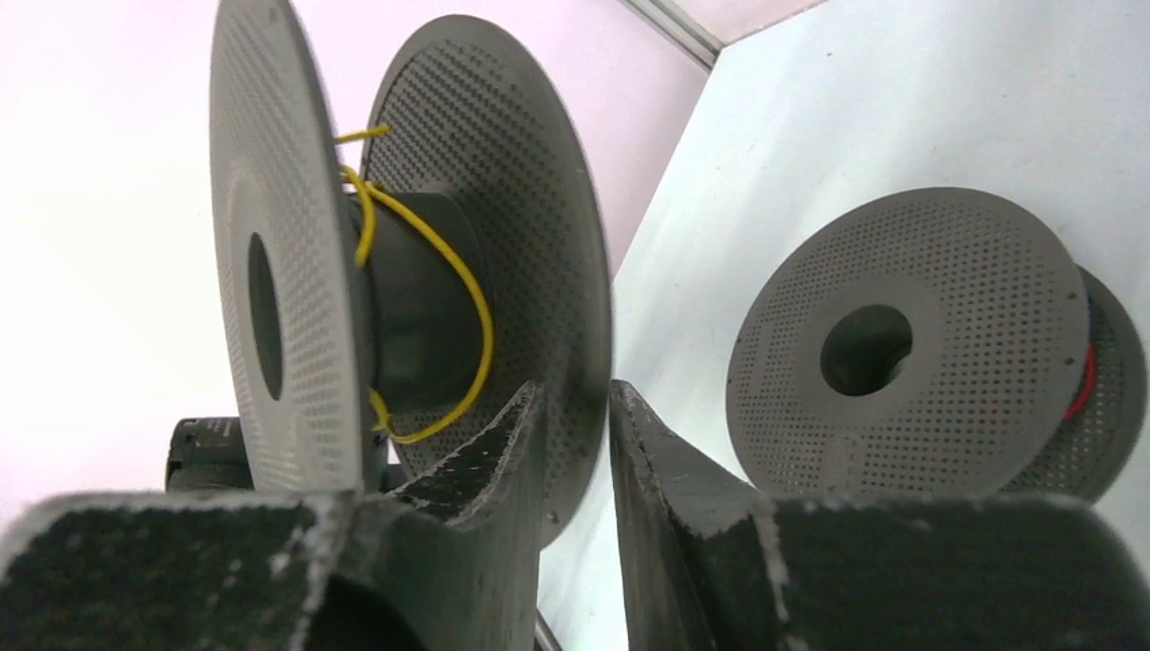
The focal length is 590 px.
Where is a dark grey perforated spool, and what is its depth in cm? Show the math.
Pixel: (936, 265)
Edge pixels: (737, 341), (1085, 341)
Apparent size = 1085 - 737 = 348 px
Physical size ≈ 19.2 cm
Distance from the camera = focal length × physical size / apparent size = 590 × 19.2 / 348 = 32.6 cm
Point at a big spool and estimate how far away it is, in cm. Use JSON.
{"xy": [341, 328], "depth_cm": 11.6}
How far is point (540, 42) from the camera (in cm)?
73.9
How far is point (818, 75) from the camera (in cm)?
57.0
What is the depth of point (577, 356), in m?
0.160
